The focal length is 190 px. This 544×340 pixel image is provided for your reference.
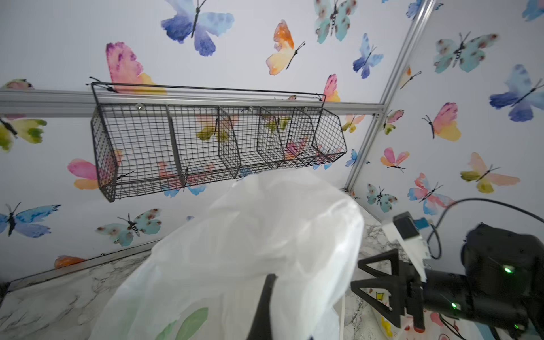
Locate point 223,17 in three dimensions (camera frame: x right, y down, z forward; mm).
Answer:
(-104, -300, 391)

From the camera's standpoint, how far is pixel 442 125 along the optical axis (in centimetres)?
66.9

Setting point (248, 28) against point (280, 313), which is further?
point (248, 28)

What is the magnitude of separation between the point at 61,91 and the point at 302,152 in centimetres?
59.8

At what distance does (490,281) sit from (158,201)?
0.664 metres

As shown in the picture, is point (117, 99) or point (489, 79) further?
point (489, 79)

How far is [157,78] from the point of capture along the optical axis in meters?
0.388

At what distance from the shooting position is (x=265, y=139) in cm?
59.7

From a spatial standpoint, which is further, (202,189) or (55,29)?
(202,189)

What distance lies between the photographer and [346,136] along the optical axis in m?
0.815

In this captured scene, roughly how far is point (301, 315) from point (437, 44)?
919 millimetres

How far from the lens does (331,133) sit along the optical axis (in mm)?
719

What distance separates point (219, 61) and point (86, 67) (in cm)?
23.4

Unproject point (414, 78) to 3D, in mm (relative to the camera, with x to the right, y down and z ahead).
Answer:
(528, -337, 721)

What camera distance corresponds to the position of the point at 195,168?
1.751 ft

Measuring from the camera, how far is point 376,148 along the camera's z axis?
87.8cm

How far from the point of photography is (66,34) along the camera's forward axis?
0.302 m

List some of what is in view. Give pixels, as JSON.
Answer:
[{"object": "bag", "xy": [235, 250]}]
